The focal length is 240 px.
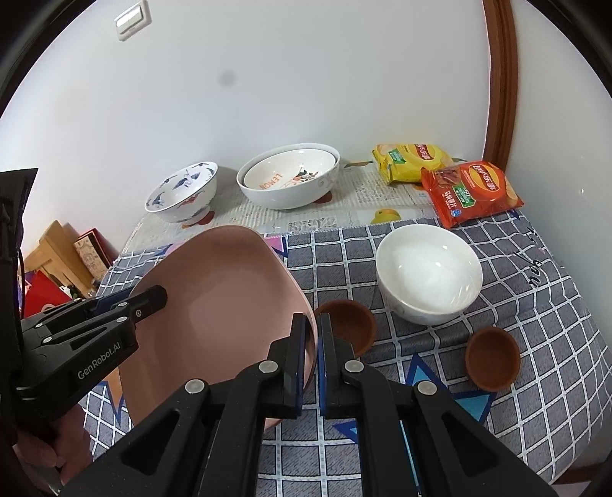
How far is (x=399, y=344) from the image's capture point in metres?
0.220

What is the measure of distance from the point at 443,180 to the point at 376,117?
0.753 feet

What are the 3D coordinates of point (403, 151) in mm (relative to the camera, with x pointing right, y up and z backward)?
(184, 216, -408)

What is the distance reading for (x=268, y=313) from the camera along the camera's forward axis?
0.139 m

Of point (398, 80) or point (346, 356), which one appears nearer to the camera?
point (346, 356)

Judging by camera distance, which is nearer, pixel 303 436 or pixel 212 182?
pixel 303 436

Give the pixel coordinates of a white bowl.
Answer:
[428, 271]

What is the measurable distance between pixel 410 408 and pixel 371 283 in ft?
0.767

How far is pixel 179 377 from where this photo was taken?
130 millimetres

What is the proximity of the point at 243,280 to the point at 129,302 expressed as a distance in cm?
8.4

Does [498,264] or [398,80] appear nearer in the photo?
[498,264]

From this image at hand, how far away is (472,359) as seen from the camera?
182mm

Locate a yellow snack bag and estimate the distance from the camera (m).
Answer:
(413, 160), 0.396 m

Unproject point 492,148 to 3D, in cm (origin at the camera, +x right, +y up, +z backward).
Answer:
(47.8, 29.6, -43.0)

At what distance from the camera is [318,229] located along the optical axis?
36.3 cm

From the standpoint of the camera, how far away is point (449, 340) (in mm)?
208

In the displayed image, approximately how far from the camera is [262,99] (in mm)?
404

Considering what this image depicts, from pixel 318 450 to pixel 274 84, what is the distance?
0.585 m

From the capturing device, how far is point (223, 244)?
6.34 inches
